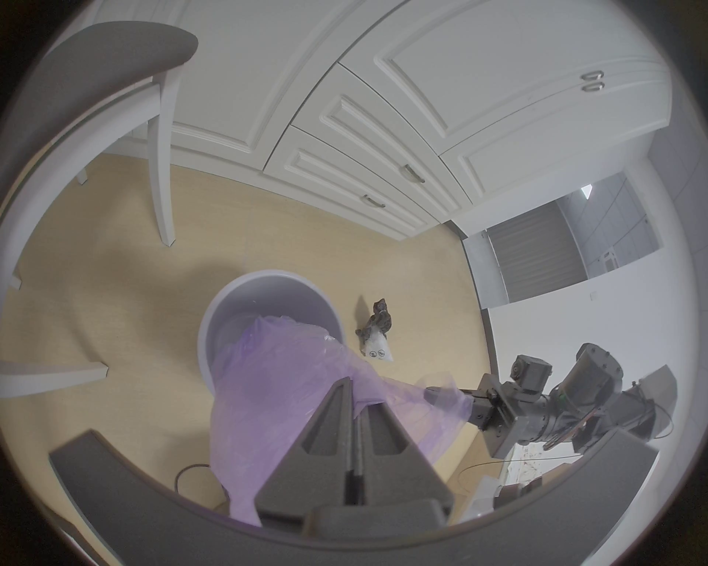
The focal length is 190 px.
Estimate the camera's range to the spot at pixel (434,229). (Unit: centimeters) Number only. 162.7
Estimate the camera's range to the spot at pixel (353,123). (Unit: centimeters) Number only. 38.5
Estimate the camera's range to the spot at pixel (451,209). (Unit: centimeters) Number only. 77.6
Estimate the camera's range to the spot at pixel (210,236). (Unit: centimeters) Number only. 42.3
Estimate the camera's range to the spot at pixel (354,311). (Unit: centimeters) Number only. 69.2
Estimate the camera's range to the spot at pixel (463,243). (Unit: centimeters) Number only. 236.3
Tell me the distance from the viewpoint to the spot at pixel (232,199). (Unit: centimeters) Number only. 48.8
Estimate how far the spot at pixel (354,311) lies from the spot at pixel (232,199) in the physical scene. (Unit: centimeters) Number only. 55.0
